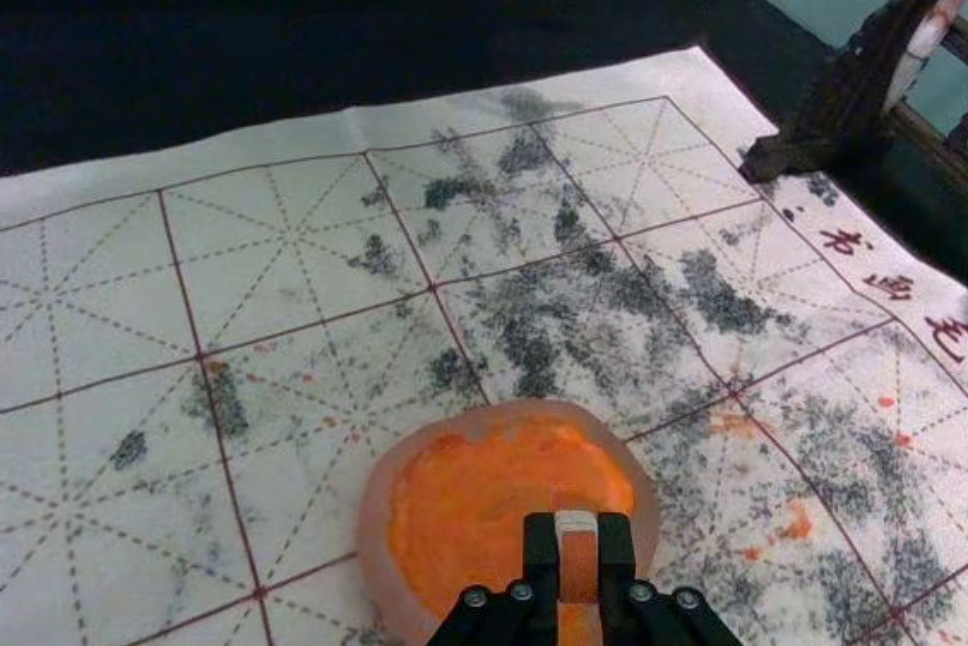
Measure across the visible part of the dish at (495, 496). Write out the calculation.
True size ≈ 10.2 cm
Edges: (358, 559), (639, 465)
Size in pixels = √((639 - 358)² + (559 - 465)²) = 296 px
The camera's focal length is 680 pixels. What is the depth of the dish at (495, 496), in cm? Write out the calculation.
Distance = focal length × true size / size in pixels = 680 × 10.2 / 296 = 23.4 cm
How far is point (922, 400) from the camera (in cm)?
29.4
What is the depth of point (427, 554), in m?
0.215
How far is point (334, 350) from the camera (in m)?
0.276
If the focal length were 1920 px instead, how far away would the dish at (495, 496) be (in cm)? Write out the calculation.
Distance = focal length × true size / size in pixels = 1920 × 10.2 / 296 = 66.2 cm
